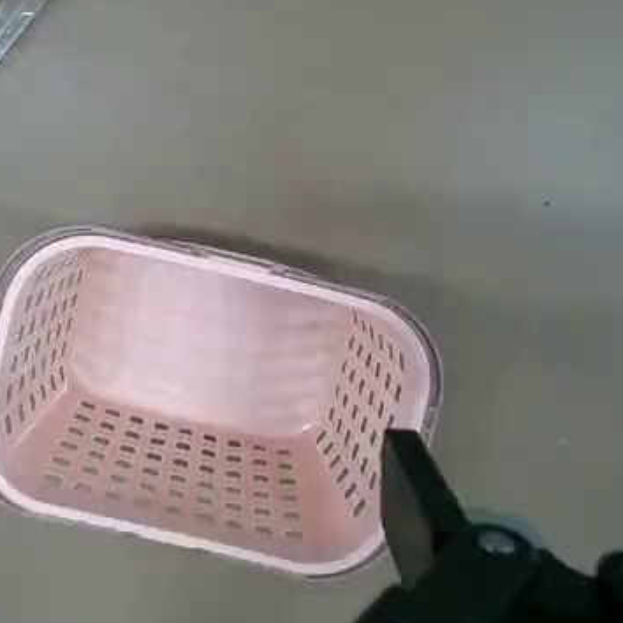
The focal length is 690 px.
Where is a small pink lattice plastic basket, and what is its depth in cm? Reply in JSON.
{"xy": [176, 393], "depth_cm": 61.2}
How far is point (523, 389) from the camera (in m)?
0.622
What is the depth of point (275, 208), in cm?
60.6
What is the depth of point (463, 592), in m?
0.084
